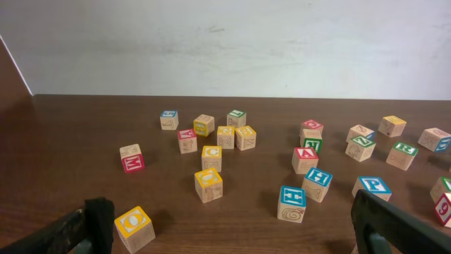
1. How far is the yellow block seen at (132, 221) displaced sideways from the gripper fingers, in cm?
left by 10.2 cm
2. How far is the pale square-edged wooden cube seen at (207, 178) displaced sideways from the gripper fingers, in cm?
left by 2.4 cm
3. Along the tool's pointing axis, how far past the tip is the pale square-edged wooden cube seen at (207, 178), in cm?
17.6 cm
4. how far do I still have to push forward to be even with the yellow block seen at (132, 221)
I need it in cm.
10.7 cm
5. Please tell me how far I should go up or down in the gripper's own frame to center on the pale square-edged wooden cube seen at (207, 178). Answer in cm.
down by 12.6 cm
